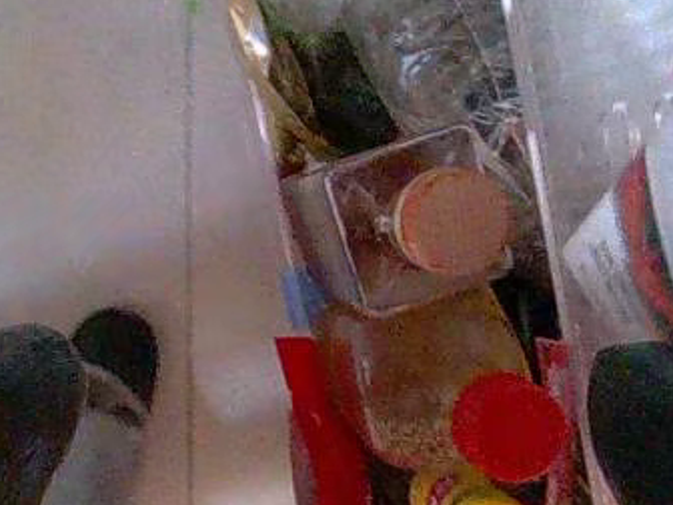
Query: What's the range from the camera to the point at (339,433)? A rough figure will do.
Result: ~0.35 m
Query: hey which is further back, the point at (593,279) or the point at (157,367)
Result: The point at (157,367)
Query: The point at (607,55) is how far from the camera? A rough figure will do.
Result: ~0.14 m
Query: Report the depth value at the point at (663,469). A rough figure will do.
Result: ~0.09 m
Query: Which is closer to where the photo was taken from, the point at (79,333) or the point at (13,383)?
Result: The point at (13,383)
